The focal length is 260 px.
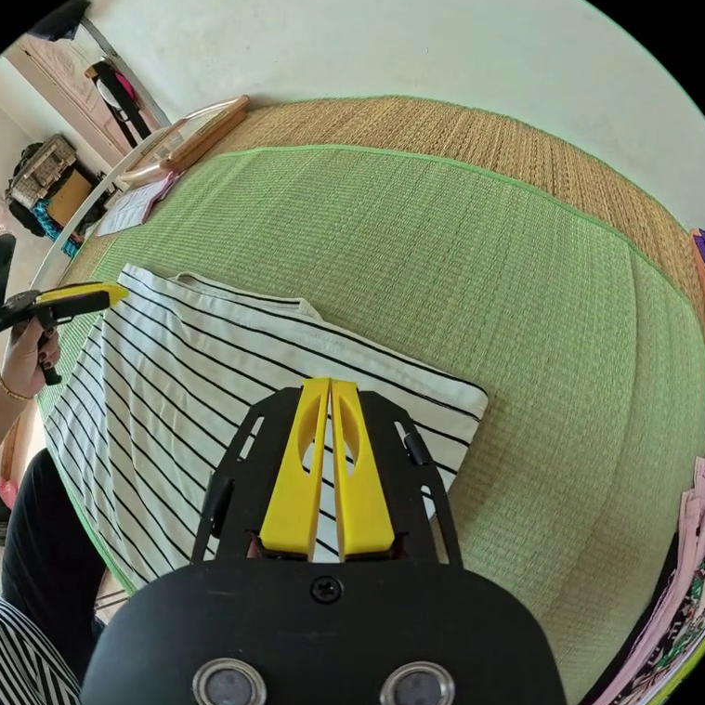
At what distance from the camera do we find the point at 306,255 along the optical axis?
0.333 metres

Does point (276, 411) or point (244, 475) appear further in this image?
point (276, 411)

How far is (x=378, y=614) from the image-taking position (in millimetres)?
34

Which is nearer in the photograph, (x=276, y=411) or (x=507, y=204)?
(x=276, y=411)

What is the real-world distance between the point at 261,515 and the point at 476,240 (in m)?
0.347

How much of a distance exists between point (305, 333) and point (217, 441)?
6.05 inches

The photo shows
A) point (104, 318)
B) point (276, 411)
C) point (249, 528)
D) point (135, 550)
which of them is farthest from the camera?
point (104, 318)

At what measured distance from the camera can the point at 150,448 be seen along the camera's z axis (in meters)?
0.258

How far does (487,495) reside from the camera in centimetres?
20.0

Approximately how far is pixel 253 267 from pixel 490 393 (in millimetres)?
335

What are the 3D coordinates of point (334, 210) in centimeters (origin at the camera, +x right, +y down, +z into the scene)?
(-2.2, -20.8, 35.4)

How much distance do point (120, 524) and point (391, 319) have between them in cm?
44.8

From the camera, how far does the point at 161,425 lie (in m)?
0.267

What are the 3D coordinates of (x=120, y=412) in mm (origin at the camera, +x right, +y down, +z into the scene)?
(-342, 78, 282)

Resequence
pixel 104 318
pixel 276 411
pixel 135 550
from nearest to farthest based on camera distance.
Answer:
pixel 276 411
pixel 135 550
pixel 104 318

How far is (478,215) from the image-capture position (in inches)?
11.98

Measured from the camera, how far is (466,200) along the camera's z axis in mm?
316

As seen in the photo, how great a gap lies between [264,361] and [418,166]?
0.378 meters

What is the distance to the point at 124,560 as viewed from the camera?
0.634 ft

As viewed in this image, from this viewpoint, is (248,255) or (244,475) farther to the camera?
(248,255)

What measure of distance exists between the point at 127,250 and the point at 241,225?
0.380 metres

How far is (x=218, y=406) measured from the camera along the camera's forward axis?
0.268m

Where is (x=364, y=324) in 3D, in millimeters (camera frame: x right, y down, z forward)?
(13, -30, 282)
